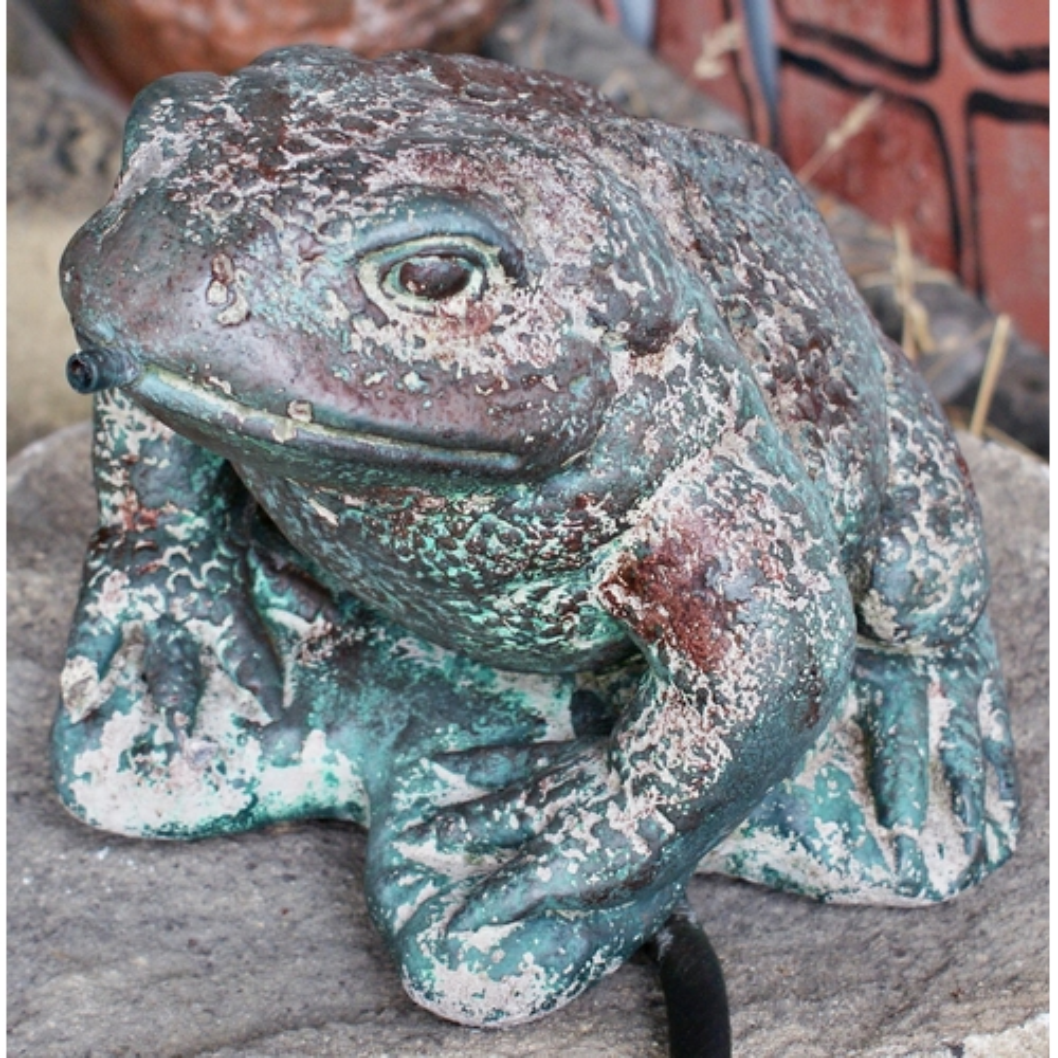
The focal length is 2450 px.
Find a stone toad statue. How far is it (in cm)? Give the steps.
Location: (513, 523)
Edge pixels: (115, 193), (961, 887)
Size in the image = √((961 - 115)² + (887 - 193)²) = 1094 px
Physical size ≈ 27.0 cm
Distance from the camera = focal length × physical size / size in the image = 2450 × 27.0 / 1094 = 60.5 cm
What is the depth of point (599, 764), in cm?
61.2
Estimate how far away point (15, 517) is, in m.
0.803
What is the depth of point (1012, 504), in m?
0.817
